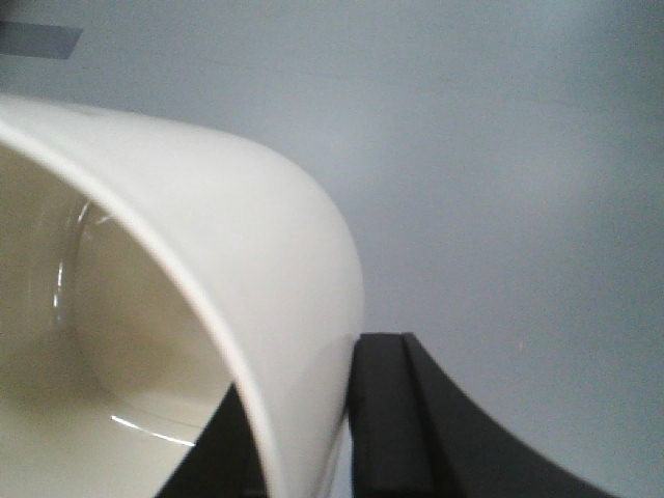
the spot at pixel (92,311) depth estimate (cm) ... 17.4
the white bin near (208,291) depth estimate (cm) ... 6.8
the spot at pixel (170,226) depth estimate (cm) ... 6.9
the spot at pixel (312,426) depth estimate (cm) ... 8.3
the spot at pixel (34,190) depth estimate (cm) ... 14.7
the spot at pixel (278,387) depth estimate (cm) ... 7.5
